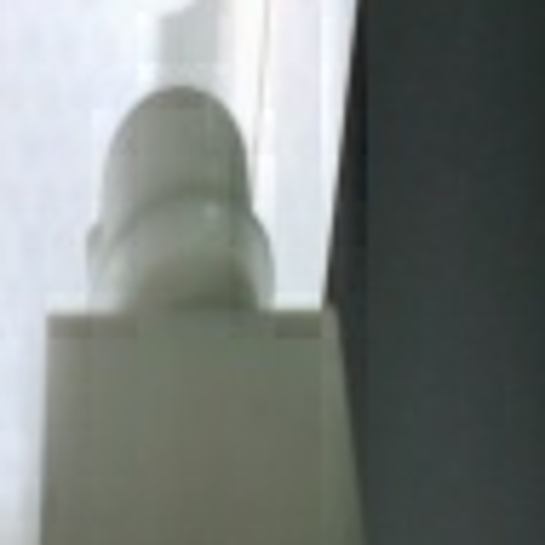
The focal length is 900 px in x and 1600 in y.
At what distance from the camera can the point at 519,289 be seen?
28.8 centimetres

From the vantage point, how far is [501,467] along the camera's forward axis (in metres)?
0.304

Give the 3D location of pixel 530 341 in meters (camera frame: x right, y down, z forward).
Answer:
(0.079, 0.012, 0.294)

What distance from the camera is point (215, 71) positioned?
247mm

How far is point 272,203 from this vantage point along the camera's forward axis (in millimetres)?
256

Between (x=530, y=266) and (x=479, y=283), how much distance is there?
0.053 feet

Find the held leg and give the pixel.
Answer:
(197, 427)

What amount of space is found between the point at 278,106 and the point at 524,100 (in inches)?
2.98

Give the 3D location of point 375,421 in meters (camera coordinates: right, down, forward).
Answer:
(0.032, 0.026, 0.291)

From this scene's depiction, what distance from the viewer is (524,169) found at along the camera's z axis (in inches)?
11.04

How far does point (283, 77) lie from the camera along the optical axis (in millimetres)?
248

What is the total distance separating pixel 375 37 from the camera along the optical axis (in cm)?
26.2

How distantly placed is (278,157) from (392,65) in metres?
0.037

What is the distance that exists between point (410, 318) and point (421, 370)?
0.037 feet

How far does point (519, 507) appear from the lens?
1.018ft
